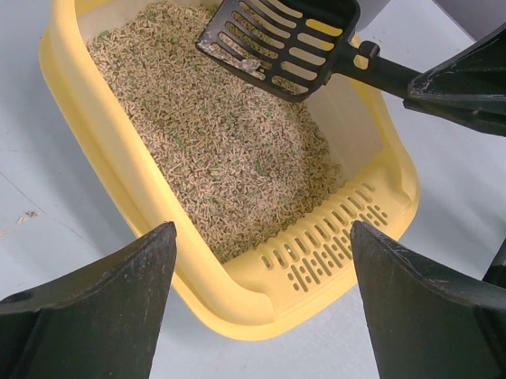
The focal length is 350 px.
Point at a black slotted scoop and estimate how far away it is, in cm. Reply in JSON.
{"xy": [280, 31], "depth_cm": 29.5}
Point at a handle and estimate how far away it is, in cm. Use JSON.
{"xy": [383, 74], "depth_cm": 26.8}
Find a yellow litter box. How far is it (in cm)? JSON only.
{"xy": [255, 297], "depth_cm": 27.7}
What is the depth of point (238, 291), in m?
0.272
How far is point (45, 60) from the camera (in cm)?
29.4
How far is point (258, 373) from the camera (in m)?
0.354
